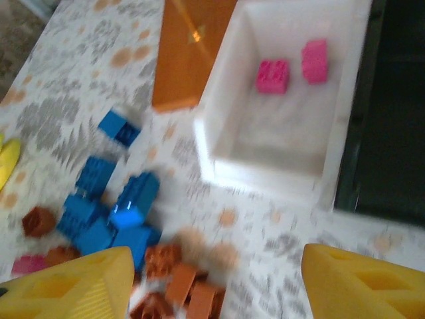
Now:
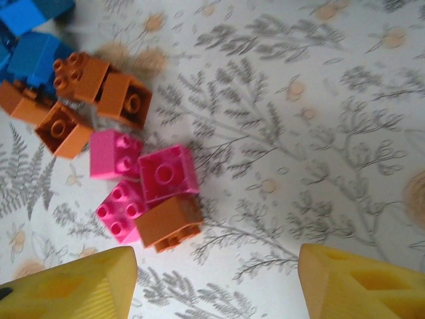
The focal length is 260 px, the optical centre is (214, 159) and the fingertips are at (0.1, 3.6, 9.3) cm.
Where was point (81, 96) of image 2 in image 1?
[172, 296]
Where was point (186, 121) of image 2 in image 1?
out of view
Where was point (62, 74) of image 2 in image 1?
[152, 265]
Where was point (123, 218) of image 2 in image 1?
out of view
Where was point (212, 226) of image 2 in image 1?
out of view
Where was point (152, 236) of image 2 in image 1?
out of view
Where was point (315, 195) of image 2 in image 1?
out of view
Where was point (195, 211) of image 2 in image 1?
out of view
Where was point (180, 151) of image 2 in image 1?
out of view
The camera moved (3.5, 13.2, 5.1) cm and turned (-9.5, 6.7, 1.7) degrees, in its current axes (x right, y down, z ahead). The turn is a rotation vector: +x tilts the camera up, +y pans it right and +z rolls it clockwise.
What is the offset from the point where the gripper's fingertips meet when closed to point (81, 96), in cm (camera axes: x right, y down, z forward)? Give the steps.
In image 1: (172, 296)
Lens distortion: small
With the camera's turn undone = (172, 296) rotated by (9.5, -6.7, -1.7) degrees = (147, 249)
Shift in y = 249 − 96 = 153 px
Pixels from centre = 249 − 159 = 90 px
Depth = (focal length × move down − pixels from centre × move ahead) ÷ shift = (260 × 13.2 − 90 × 5.1) ÷ 153 = (3432 − 459) ÷ 153 = 2973 ÷ 153 = 19.4 cm
Right of the camera = (x − centre x) × depth ÷ focal length = (81 − 214) × 19.4 ÷ 260 = -9.9 cm
Down from the camera = (y − centre y) × depth ÷ focal length = (96 − 159) × 19.4 ÷ 260 = -4.7 cm
Offset = (right, down, depth) − fingertips = (-9.9, -4.7, 19.4) − (0.1, 3.6, 9.3) = (-10.0, -8.3, 10.1) cm
Is that point where the fingertips would close? no
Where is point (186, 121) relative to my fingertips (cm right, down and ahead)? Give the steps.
In image 1: out of view, so can't triangulate
Depth ≈ 19.5 cm
Right of the camera = (x − centre x) × depth ÷ focal length = (186 − 214) × 19.5 ÷ 260 = -2.1 cm
Down from the camera = (y − centre y) × depth ÷ focal length = (121 − 159) × 19.5 ÷ 260 = -2.9 cm
Offset = (right, down, depth) − fingertips = (-2.1, -2.9, 19.5) − (0.1, 3.6, 9.3) = (-2.2, -6.5, 10.2) cm
Is that point where the fingertips would close? no
